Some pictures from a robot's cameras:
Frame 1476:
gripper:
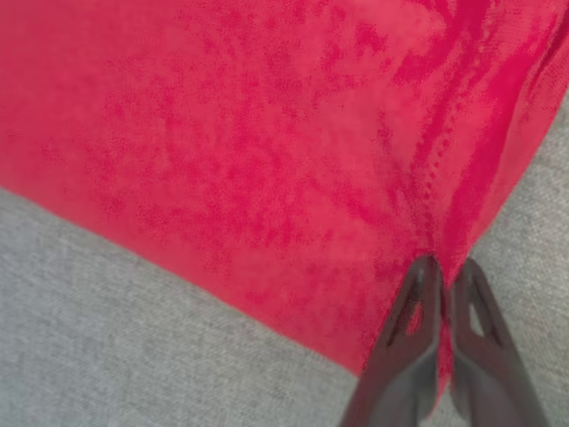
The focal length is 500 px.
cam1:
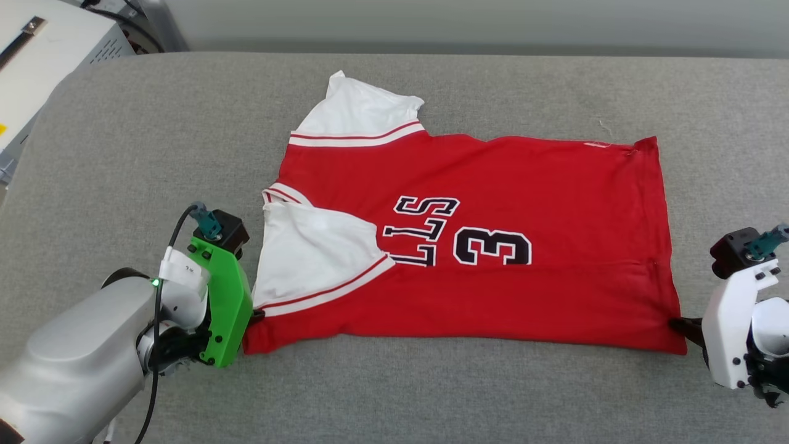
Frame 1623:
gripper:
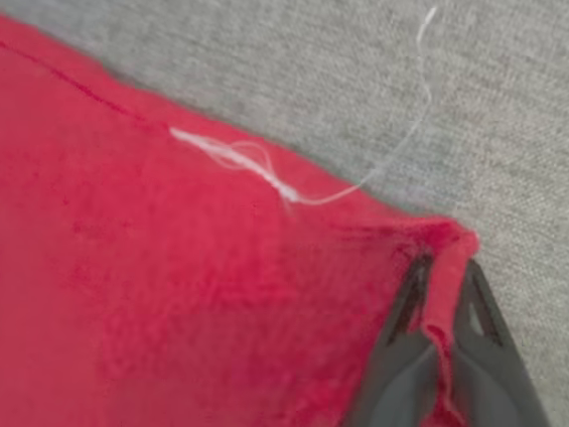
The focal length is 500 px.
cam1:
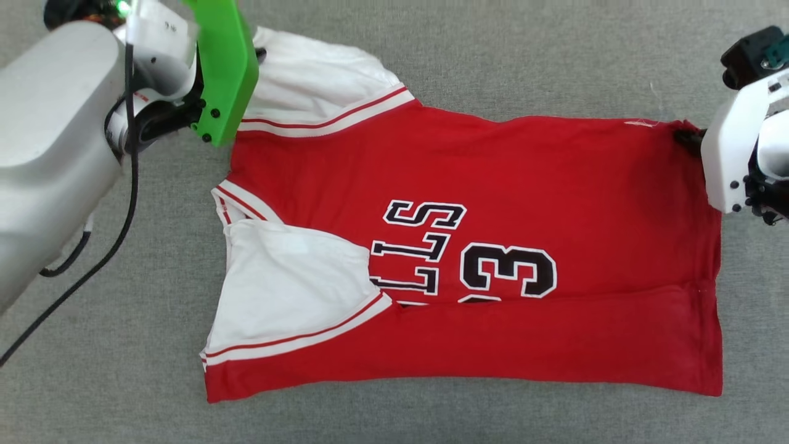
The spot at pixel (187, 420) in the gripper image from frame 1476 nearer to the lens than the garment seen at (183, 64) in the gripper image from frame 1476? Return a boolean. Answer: False
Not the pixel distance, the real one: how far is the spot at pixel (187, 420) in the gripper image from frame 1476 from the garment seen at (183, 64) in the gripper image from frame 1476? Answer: roughly 9.3 cm
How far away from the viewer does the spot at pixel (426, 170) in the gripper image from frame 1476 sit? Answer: 10.0 cm.
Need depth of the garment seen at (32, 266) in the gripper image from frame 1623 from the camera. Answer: Roughly 11.3 cm.
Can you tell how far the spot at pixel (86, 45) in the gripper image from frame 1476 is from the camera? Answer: Depth: 13.3 cm.
